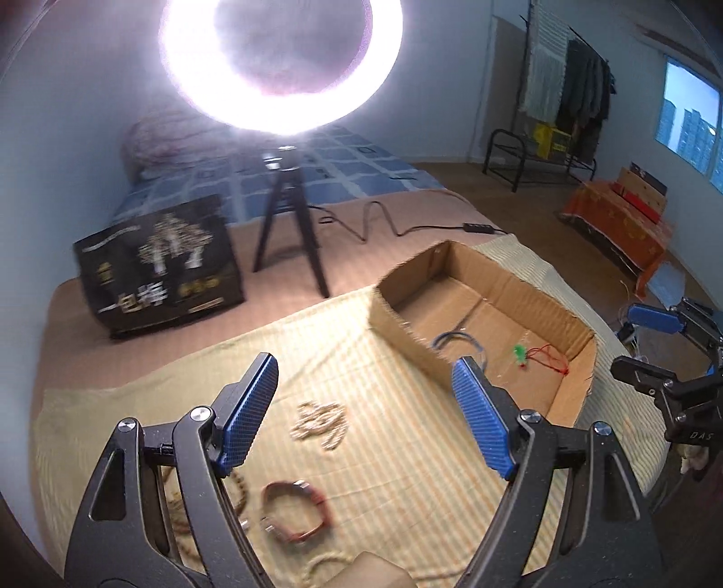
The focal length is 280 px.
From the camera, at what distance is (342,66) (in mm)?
244

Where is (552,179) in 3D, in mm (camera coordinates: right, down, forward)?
(1752, -980, 1986)

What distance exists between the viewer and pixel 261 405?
91mm

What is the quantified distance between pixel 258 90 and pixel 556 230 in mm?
1610

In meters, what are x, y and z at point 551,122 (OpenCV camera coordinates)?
(1.445, -1.243, 1.473)

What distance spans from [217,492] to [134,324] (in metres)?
0.365

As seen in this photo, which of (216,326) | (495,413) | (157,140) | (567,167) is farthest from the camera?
(567,167)

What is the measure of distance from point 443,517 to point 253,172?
0.902 meters

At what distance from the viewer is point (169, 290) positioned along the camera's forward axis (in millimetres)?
292

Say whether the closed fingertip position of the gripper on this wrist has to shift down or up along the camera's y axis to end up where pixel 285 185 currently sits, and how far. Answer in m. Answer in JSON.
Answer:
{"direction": "up", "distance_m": 0.157}

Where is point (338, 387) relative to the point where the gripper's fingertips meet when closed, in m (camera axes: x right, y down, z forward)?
(-0.024, 0.072, 0.147)

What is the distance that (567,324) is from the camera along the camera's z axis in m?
0.290

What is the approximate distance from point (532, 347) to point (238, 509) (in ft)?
1.262

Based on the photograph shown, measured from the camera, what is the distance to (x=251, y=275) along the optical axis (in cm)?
40.5

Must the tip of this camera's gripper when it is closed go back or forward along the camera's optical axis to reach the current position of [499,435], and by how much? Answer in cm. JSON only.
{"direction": "back", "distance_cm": 6.5}

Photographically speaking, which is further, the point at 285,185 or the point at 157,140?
the point at 157,140

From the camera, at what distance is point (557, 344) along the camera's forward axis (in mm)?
306

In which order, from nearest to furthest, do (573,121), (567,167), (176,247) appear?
(176,247) < (573,121) < (567,167)

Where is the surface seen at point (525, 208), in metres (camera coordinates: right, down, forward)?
(0.987, -0.469, 1.430)

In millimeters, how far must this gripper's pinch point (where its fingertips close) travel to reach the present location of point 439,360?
137

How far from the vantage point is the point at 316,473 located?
0.685 ft

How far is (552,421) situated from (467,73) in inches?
83.19

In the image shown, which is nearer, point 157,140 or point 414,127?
point 157,140

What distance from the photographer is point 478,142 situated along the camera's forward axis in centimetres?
188.3

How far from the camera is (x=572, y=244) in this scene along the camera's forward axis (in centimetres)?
118.5

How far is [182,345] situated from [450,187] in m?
1.604

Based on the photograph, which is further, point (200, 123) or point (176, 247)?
point (200, 123)
